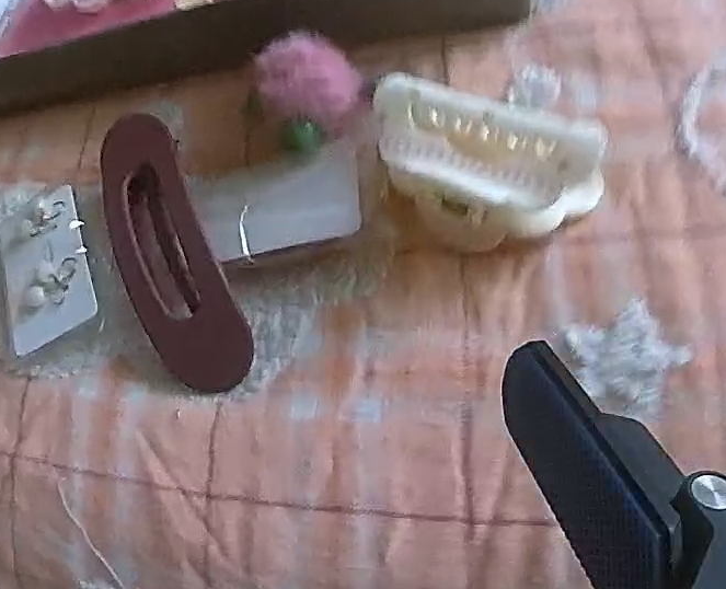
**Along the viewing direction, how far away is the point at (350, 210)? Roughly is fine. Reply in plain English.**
Close to 209 millimeters.

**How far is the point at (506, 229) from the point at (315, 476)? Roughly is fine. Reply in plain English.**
Estimated: 90 millimeters.

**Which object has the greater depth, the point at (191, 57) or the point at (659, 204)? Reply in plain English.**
The point at (191, 57), by depth.

